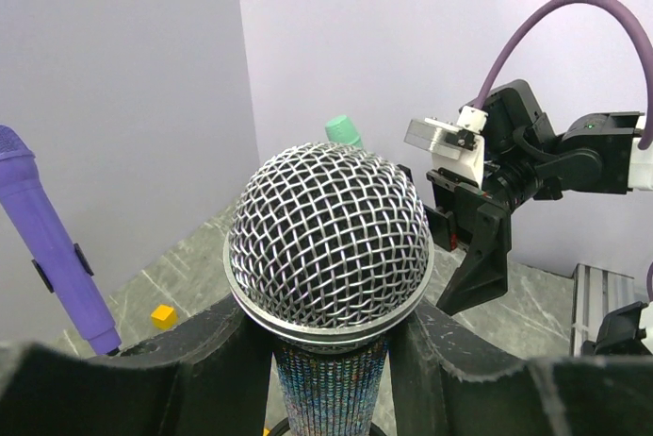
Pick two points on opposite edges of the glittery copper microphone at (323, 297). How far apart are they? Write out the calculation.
True span ≈ 4.5 cm
Edges: (225, 260), (394, 325)
Apparent span = √((394 − 225)² + (325 − 260)²) = 181 px
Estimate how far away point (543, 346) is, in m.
0.61
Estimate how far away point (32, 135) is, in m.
0.52
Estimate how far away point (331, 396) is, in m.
0.12
